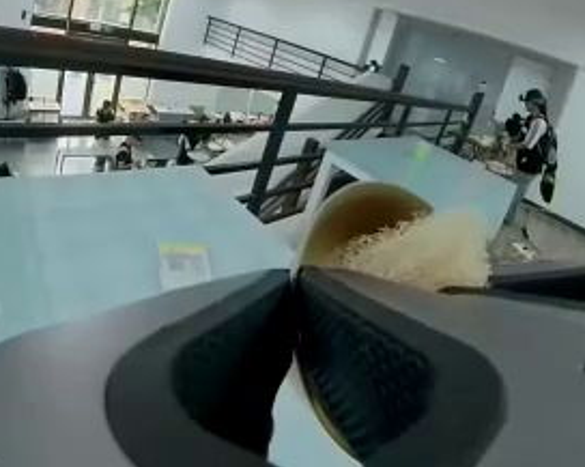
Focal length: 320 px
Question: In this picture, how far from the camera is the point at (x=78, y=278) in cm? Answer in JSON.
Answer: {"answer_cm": 46.0}

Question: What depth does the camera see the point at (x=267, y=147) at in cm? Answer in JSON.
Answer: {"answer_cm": 133.1}

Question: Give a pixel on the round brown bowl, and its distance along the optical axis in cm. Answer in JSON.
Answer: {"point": [355, 216], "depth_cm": 14.8}

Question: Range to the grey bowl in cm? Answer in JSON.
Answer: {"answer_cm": null}

